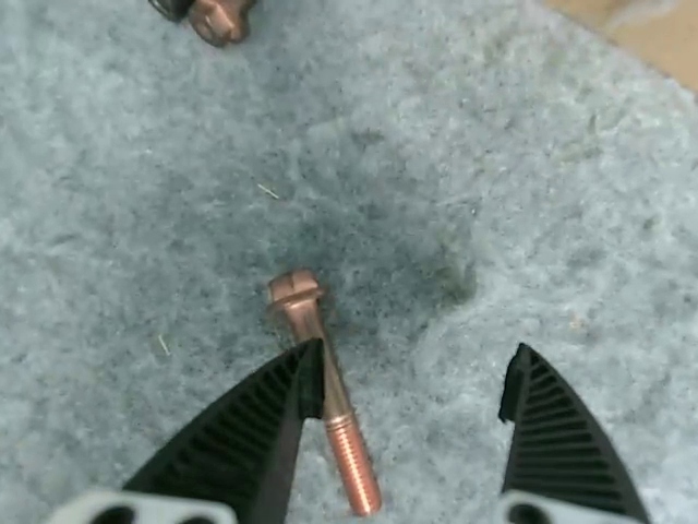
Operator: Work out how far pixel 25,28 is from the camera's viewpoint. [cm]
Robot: 16.9 cm
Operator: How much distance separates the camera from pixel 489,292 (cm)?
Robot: 16.2 cm
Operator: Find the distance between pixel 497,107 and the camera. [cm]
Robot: 17.4 cm
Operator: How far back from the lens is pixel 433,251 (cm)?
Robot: 16.3 cm
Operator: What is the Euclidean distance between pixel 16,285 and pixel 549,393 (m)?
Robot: 0.158 m
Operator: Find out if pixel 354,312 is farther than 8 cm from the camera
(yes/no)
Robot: yes
